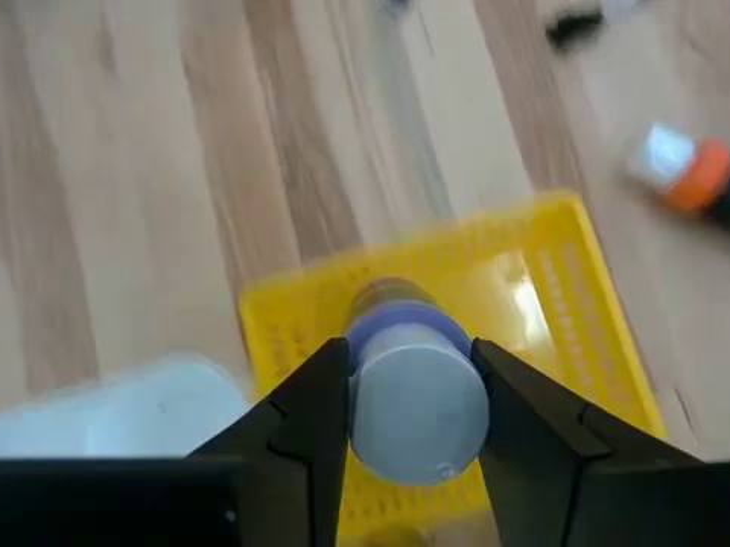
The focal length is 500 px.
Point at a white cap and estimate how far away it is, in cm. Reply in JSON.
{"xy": [662, 158], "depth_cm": 22.9}
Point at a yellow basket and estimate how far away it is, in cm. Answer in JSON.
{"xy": [510, 271], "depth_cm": 25.3}
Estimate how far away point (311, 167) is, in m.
0.277
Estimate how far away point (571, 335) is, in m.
0.233
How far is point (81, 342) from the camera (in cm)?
28.2
